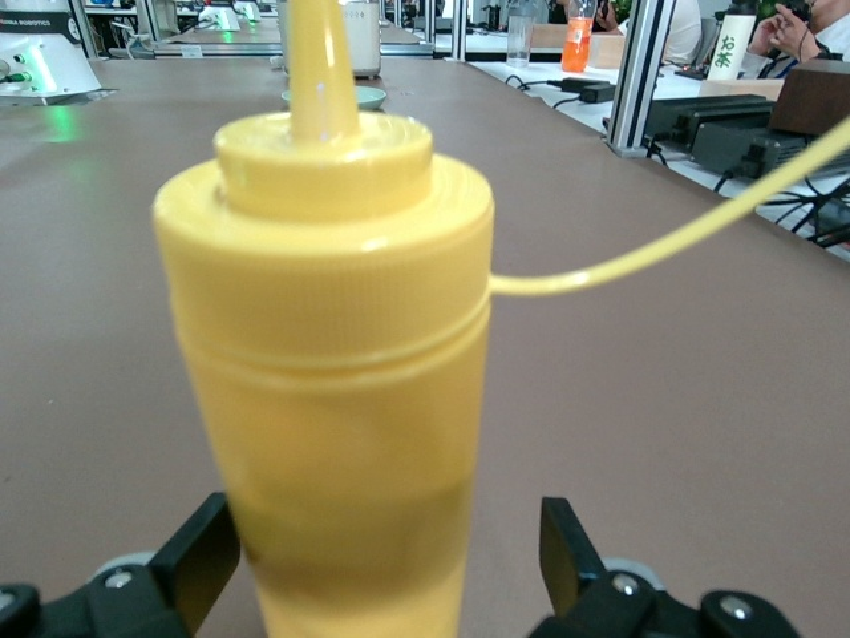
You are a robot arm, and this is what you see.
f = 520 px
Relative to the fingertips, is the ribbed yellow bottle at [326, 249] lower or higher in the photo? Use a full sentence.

The ribbed yellow bottle at [326, 249] is higher in the photo.

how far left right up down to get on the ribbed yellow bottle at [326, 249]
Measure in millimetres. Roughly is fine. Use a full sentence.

Depth aside, aligning with the ribbed yellow bottle at [326, 249] needs a move of 5 millimetres to the left and 80 millimetres up.

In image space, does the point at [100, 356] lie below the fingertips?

No.

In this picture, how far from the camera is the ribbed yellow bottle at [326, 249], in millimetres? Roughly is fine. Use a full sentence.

The ribbed yellow bottle at [326, 249] sits 76 millimetres from the camera.

